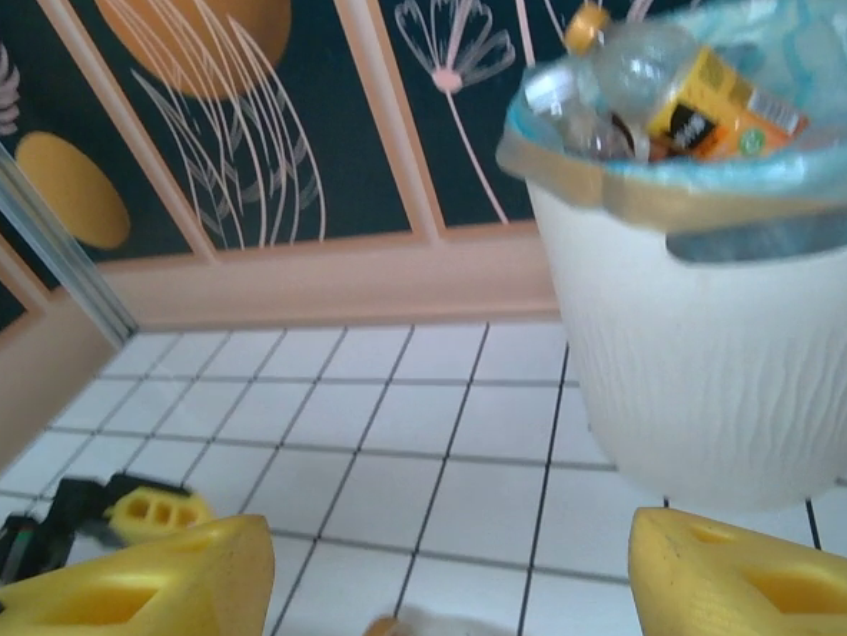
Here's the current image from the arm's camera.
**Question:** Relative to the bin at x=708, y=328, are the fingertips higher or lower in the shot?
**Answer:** lower

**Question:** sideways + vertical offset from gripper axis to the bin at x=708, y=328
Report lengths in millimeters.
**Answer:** right: 146 mm, down: 62 mm

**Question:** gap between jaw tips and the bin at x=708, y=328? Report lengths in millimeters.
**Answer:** roughly 261 mm

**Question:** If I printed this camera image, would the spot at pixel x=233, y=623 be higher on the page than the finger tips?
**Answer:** no

